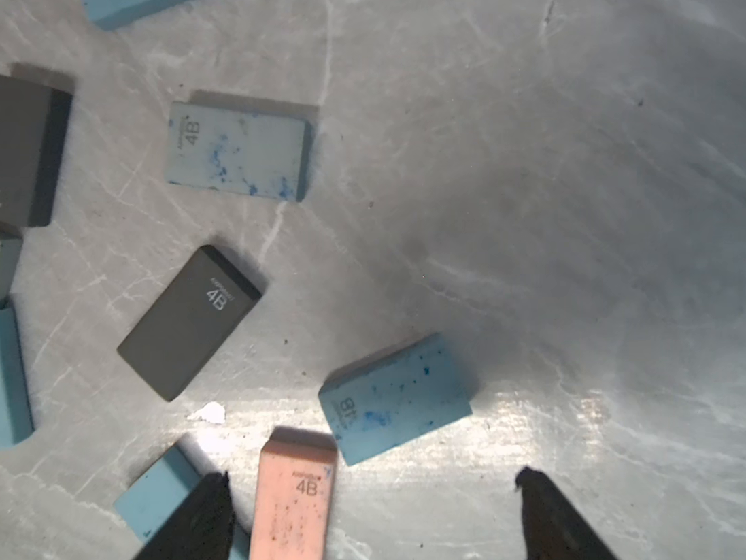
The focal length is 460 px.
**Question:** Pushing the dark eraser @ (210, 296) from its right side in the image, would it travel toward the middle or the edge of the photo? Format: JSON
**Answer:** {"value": "the edge"}

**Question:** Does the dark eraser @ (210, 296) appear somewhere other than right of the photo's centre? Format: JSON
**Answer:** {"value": "yes"}

